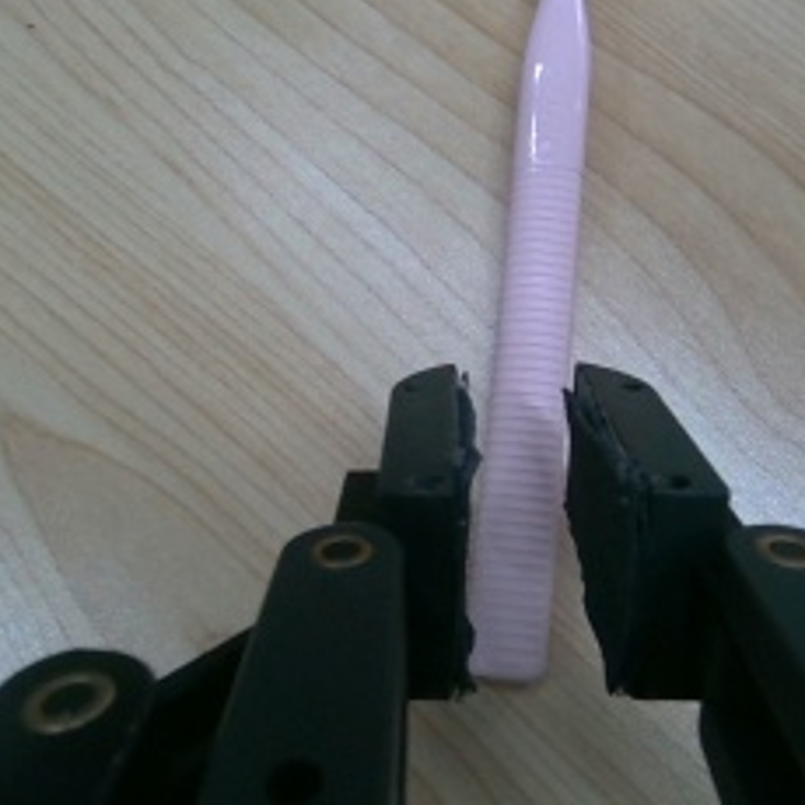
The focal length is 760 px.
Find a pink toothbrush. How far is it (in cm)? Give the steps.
Location: (540, 281)
Endpoints: (500, 320), (573, 327)
Span in the image = sqrt((573 - 500)^2 + (327 - 320)^2) = 73 px
Real span ≈ 1.3 cm
Depth = focal length * real span / span in the image = 760 * 1.3 / 73 = 13.5 cm
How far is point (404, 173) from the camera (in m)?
0.148
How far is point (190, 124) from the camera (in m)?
0.156
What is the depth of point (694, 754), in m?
0.115
